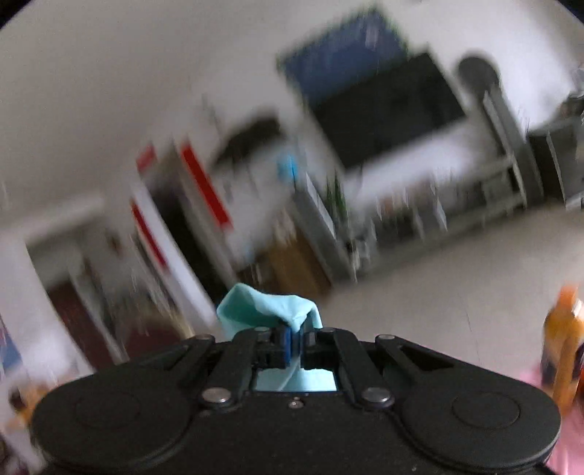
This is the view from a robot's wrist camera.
Estimate the real-world distance between the spot at 326,266 and the spot at 68,257.
A) 21 feet B) 15 feet
Answer:
B
What is the distance between the camera and the spot at 467,265?
A) 5 feet B) 11 feet
Answer:
A
Could you work out the distance between the spot at 141,419 and the spot at 467,265?
A) 5 feet B) 7 feet
Answer:
B
How far is the spot at 326,266 from me, looking through this camera?
A) 27 feet B) 18 feet C) 12 feet D) 8 feet
Answer:
D
Checking: how far is the spot at 410,160 from my camera right now?
A) 7 feet B) 14 feet C) 5 feet D) 10 feet
Answer:
A
Compare the depth of the spot at 412,120 and the spot at 141,419. Which is farther?
A) the spot at 141,419 B) the spot at 412,120
Answer:
B
Is the spot at 236,57 out past 10 feet from the camera?
A) No B) Yes
Answer:
A
